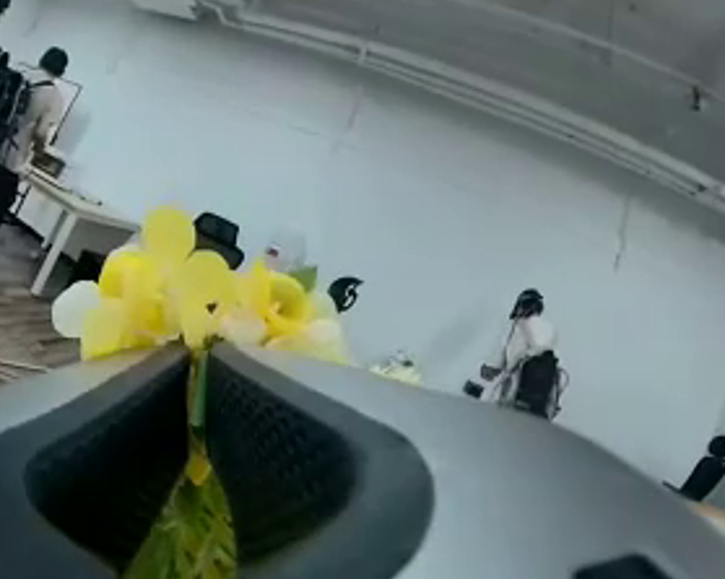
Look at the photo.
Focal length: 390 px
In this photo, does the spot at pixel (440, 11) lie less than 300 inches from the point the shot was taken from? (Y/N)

Y

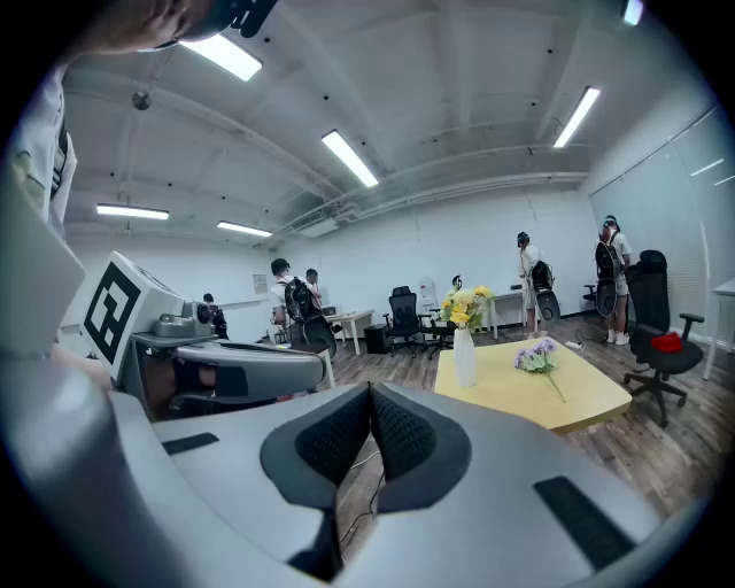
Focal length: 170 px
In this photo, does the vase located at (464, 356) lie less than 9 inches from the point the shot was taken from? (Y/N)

N

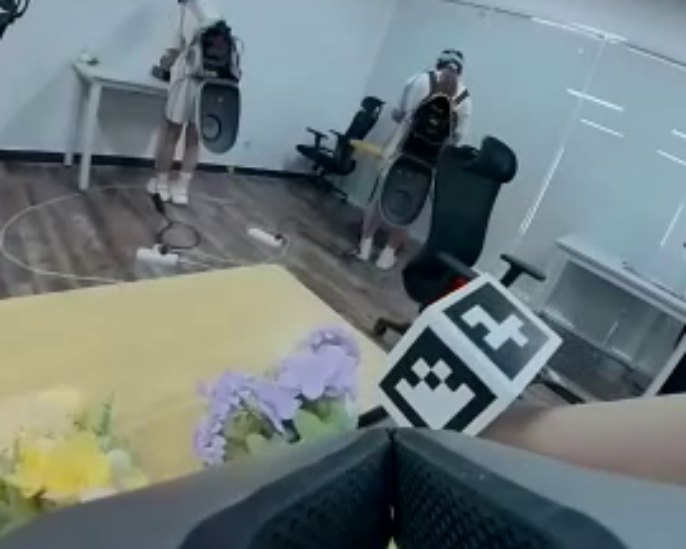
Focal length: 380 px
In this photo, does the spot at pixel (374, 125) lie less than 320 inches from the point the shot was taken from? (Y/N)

Y

